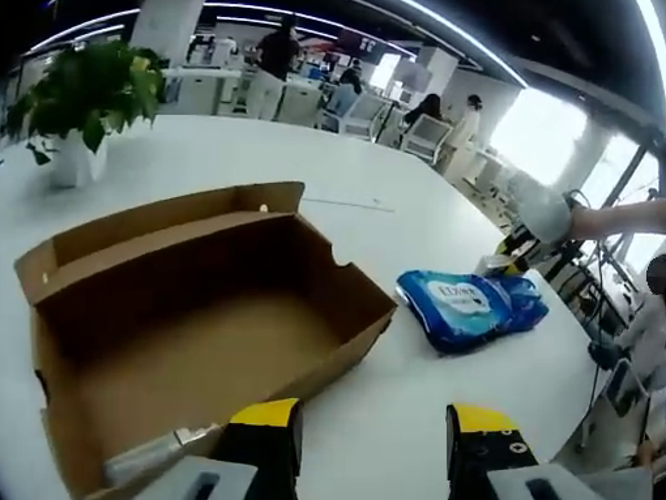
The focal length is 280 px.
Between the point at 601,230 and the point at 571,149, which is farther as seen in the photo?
the point at 571,149

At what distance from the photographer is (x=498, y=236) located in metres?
0.717

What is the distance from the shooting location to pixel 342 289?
10.58 inches

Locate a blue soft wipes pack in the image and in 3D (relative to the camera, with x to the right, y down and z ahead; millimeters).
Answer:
[474,308], at (191, 78, 332)

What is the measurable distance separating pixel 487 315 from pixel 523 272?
0.446 feet

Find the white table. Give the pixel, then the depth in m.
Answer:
(376, 213), 0.562 m

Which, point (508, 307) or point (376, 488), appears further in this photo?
point (508, 307)

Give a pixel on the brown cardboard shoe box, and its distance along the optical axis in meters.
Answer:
(193, 329), 0.244 meters

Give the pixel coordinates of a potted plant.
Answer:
(82, 101)

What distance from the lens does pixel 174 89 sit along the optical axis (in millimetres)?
2856

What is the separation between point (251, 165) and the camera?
23.00 inches

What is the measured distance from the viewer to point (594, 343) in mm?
404

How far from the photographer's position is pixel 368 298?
0.248 meters

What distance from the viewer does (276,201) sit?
334mm

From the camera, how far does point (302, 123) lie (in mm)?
2745

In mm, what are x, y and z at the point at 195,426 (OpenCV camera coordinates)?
(-120, 137, 171)

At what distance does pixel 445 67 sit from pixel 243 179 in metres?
5.707

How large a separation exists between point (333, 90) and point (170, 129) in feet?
7.855

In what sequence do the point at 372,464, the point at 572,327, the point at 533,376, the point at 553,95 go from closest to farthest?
the point at 372,464, the point at 533,376, the point at 572,327, the point at 553,95

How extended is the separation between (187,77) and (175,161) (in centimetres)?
261.2

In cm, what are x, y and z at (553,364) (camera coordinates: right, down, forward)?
(38.4, 19.8, 33.9)
